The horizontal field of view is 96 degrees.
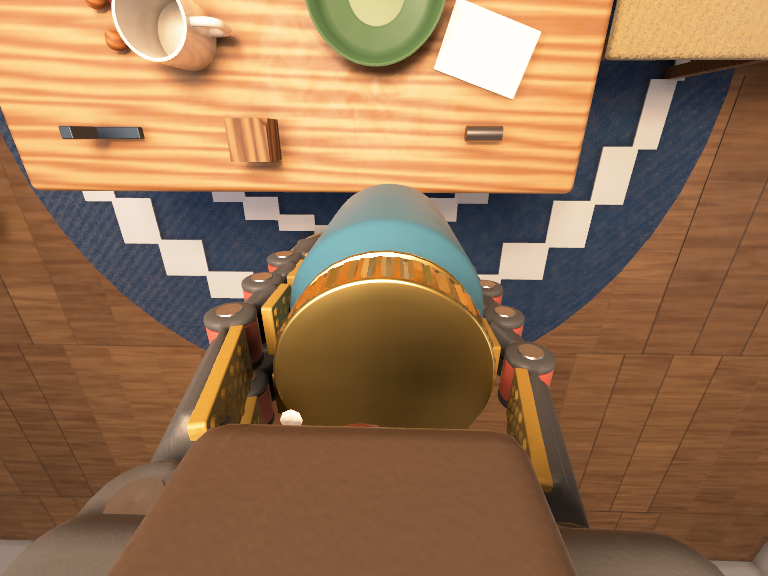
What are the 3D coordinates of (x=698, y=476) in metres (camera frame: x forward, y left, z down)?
(1.886, -1.725, 1.034)

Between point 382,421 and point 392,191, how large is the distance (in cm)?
10.2

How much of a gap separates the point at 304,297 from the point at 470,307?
42 millimetres

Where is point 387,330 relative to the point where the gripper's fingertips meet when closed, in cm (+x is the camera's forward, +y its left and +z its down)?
(-8.6, 0.0, 0.7)

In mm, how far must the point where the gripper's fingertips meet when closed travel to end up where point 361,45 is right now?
481

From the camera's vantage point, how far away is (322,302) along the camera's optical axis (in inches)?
3.14

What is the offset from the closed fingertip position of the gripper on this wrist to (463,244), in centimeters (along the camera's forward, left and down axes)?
(121.5, -31.9, -17.8)

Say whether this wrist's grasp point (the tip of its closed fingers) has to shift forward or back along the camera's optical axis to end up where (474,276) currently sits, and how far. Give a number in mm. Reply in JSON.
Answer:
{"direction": "back", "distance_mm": 58}

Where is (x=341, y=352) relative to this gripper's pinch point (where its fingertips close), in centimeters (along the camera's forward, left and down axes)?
(-8.3, 1.2, 1.3)

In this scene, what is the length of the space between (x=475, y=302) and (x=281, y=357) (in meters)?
0.062

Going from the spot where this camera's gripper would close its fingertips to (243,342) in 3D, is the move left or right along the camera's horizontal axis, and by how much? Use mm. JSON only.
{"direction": "left", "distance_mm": 41}

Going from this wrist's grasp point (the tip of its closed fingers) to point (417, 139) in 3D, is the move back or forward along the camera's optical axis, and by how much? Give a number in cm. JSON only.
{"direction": "forward", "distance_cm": 38.9}

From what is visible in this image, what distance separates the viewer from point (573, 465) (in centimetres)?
187.6

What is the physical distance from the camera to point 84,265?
4.820 feet

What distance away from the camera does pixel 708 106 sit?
1.166m

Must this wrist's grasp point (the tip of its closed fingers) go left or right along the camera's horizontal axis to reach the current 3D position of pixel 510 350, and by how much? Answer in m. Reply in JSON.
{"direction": "right", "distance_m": 0.038}

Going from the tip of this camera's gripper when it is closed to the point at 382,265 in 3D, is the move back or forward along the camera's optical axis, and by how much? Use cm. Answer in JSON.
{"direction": "back", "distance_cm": 8.5}

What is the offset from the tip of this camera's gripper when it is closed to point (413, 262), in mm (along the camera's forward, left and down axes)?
(-81, -6, -9)

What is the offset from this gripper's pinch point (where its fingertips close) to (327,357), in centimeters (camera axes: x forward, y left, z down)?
(-8.3, 1.5, 1.5)

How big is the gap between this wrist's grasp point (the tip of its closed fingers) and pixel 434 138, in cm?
46.5
